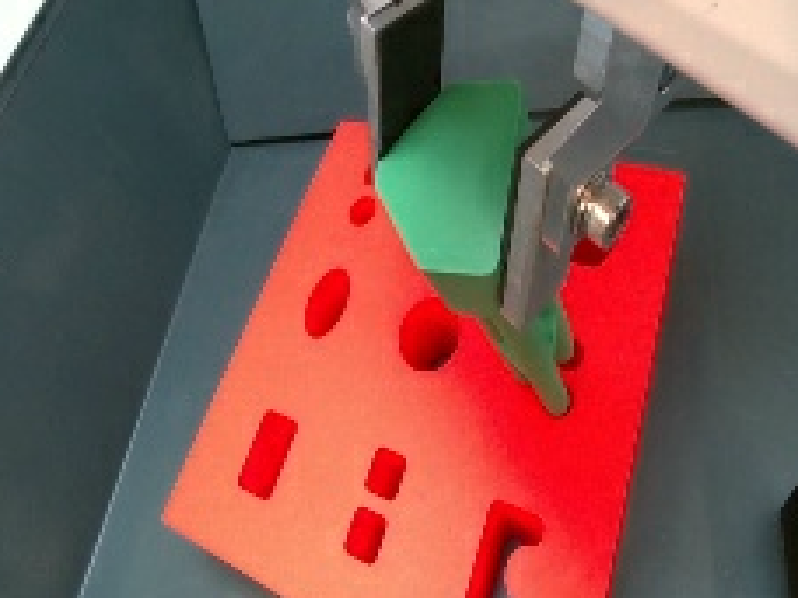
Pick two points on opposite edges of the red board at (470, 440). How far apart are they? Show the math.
True size ~ 23.0 cm
Edge pixels: (217, 392), (630, 471)
Size in pixels = sqrt((630 - 217)**2 + (471 - 392)**2) = 420 px
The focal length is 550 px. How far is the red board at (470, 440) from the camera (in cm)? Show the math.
Distance = focal length * true size / size in pixels = 550 * 23.0 / 420 = 30.1 cm
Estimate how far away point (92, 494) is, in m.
0.369
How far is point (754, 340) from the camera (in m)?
0.304
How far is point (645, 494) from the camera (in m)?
0.288
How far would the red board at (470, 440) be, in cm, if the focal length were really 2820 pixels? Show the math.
Distance = focal length * true size / size in pixels = 2820 * 23.0 / 420 = 154.4 cm
